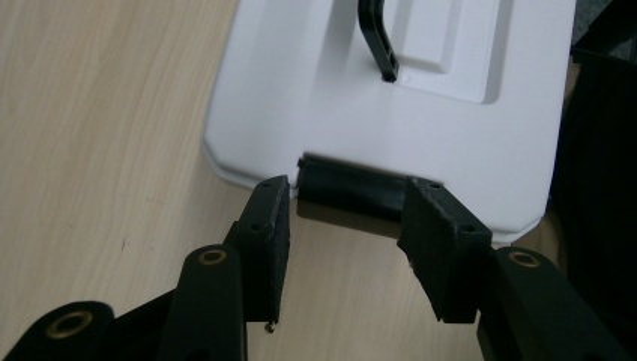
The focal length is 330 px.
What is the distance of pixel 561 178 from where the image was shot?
0.361m

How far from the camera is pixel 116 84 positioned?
319 millimetres

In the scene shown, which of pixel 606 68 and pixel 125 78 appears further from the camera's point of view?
pixel 606 68

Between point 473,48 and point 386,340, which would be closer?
point 473,48

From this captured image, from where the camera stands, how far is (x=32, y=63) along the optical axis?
321mm

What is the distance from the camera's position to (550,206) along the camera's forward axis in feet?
1.189

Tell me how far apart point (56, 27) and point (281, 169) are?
13.07 inches

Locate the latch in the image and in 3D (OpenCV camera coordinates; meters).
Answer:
(349, 187), at (0.015, 0.003, 0.155)

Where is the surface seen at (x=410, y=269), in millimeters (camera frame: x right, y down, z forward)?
(83, 80, 293)

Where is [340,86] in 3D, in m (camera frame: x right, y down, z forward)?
(0.011, -0.048, 0.167)

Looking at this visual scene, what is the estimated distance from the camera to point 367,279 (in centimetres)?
29.2

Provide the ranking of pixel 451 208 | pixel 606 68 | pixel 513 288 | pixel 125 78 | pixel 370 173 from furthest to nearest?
pixel 606 68
pixel 125 78
pixel 370 173
pixel 451 208
pixel 513 288

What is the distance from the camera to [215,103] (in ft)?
0.549

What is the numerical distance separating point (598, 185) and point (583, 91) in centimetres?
12.7

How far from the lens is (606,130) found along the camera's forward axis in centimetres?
36.2

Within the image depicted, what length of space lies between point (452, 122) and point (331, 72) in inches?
2.64

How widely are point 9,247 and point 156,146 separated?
160mm

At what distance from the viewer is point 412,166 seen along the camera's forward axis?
162 millimetres
